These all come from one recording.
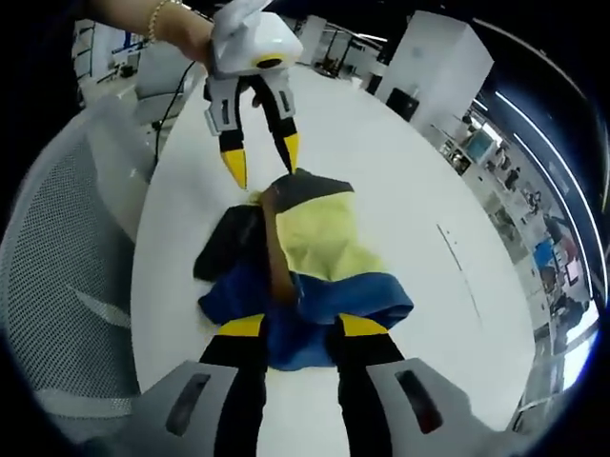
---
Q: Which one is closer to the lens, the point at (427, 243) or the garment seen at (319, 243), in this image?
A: The garment seen at (319, 243).
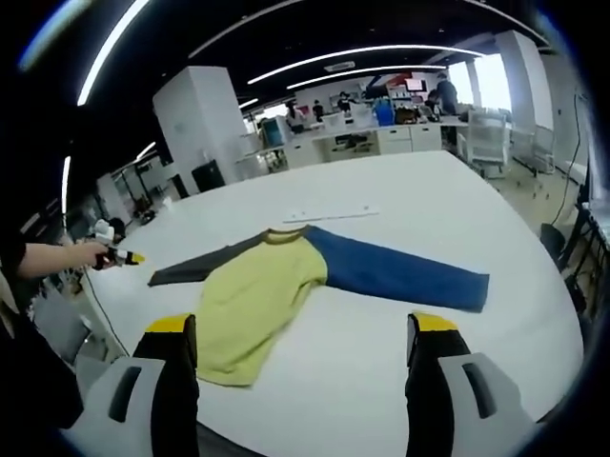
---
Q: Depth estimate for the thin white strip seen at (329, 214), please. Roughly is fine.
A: 60 centimetres.
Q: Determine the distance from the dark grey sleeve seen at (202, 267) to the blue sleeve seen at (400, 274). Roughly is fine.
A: 53 centimetres.
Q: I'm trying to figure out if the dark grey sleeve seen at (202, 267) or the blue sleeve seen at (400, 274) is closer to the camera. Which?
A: The blue sleeve.
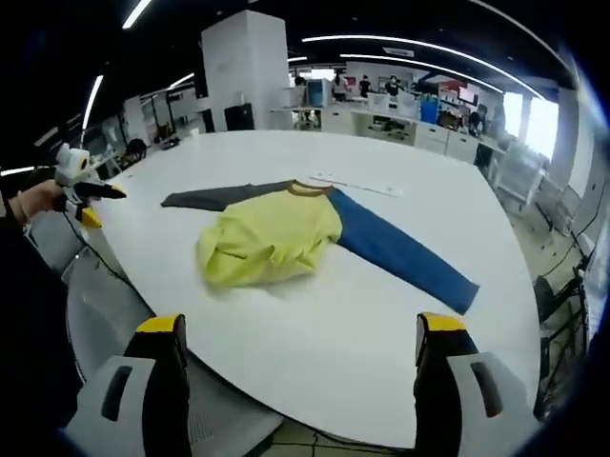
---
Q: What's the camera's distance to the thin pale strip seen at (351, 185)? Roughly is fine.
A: 59 centimetres.
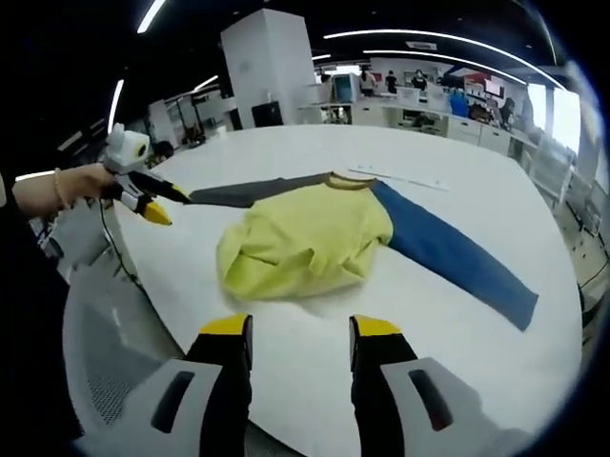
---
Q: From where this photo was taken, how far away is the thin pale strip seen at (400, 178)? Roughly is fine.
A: 47 centimetres.
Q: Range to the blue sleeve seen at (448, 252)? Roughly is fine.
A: 27 centimetres.
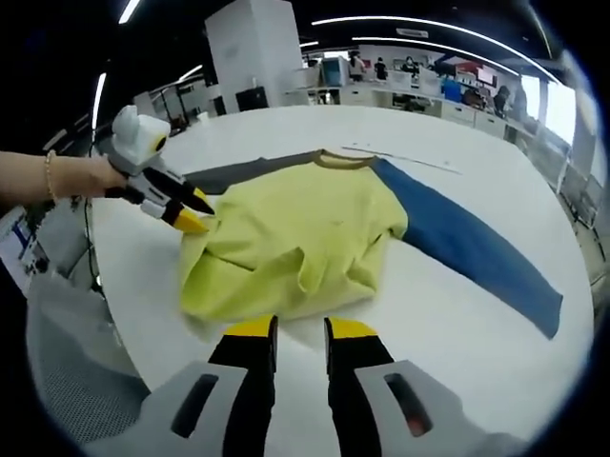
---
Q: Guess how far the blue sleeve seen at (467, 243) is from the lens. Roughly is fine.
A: 20 centimetres.
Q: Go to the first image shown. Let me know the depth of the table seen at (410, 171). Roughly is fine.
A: 53 centimetres.
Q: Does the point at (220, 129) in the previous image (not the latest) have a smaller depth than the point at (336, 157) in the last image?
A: No.
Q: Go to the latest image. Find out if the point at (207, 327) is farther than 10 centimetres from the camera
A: Yes.
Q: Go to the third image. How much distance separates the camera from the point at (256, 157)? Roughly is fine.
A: 84 centimetres.
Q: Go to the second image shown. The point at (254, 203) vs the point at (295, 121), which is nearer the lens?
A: The point at (254, 203).
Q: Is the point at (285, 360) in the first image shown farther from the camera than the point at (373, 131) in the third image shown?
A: No.
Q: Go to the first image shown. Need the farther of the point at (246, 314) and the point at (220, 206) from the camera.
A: The point at (220, 206).
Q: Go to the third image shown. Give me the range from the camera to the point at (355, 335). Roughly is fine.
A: 26 centimetres.
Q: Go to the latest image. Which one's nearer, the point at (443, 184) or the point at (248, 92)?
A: The point at (443, 184).
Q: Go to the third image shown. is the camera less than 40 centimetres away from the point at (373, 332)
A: Yes.
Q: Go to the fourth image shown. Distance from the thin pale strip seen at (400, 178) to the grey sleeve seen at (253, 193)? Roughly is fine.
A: 40 centimetres.
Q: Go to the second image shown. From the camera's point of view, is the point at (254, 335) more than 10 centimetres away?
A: Yes.
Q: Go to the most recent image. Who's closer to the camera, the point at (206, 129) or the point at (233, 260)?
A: The point at (233, 260).
